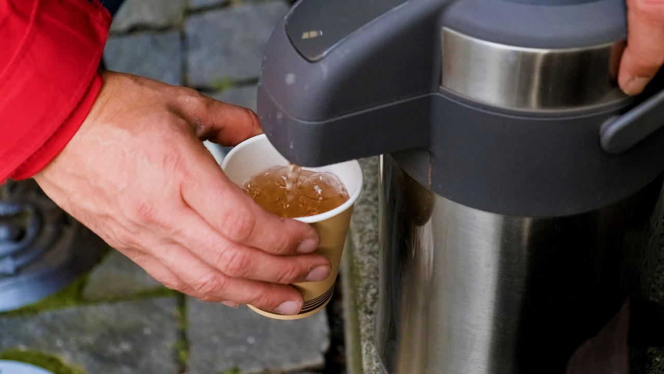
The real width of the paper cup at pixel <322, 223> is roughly 9.4 cm.
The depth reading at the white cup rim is 50.2 cm.
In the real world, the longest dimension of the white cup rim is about 7.0 cm.
